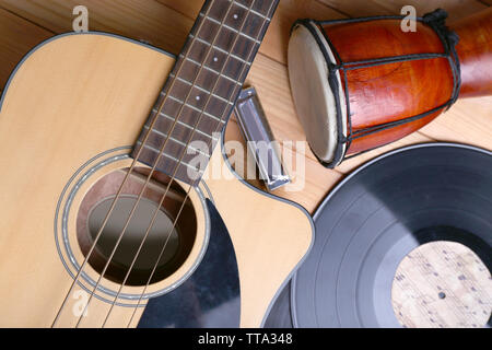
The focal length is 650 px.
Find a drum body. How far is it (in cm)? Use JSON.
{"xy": [367, 83], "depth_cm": 55.4}
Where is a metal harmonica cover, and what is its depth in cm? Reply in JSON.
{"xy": [260, 139], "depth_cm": 64.3}
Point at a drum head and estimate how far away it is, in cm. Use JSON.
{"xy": [315, 92], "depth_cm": 57.0}
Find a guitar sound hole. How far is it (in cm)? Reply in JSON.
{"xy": [137, 228], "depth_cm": 57.1}
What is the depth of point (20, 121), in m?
0.536
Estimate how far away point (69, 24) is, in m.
0.634
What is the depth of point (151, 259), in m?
0.573
